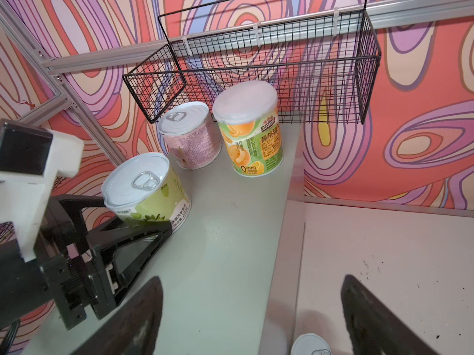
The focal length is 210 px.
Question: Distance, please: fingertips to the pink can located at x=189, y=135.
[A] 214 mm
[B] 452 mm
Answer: [A] 214 mm

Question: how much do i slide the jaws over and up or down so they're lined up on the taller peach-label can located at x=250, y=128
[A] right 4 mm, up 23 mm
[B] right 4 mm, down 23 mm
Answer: [A] right 4 mm, up 23 mm

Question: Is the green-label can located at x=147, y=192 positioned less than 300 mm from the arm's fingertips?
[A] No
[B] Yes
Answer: [B] Yes

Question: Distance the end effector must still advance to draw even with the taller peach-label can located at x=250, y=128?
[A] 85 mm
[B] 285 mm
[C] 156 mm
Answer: [C] 156 mm

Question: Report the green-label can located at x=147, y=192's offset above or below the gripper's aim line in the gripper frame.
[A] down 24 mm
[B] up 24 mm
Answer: [A] down 24 mm

